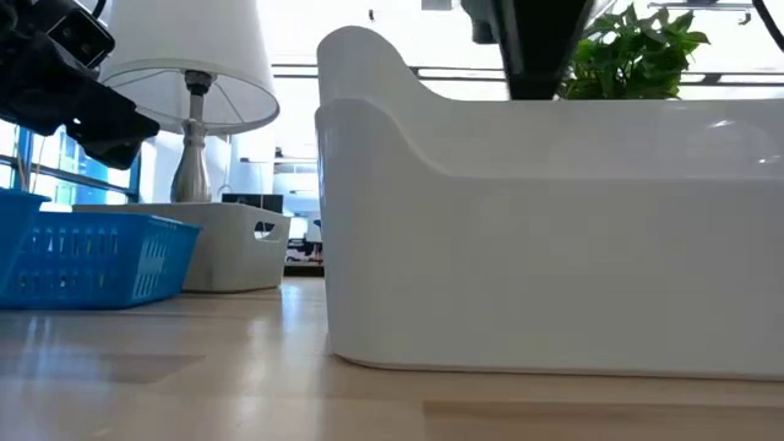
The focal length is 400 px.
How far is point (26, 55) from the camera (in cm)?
28.9
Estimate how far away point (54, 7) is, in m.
0.330
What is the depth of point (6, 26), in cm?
35.3
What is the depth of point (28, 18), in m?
0.328
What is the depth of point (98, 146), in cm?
35.9
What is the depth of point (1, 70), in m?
0.285
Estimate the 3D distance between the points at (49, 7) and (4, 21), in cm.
5.5
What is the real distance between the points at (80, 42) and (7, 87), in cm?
9.5
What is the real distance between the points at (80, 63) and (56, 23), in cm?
3.9
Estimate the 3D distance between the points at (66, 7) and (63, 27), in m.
0.016
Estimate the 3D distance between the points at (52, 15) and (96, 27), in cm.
3.3
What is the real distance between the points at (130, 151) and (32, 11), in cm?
13.6
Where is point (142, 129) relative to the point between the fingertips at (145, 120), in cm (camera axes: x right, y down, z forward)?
-1.0, 0.4, 1.4
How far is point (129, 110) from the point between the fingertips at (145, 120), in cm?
1.8
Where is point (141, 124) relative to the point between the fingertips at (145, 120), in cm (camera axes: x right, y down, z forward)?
-1.2, 0.0, 1.5
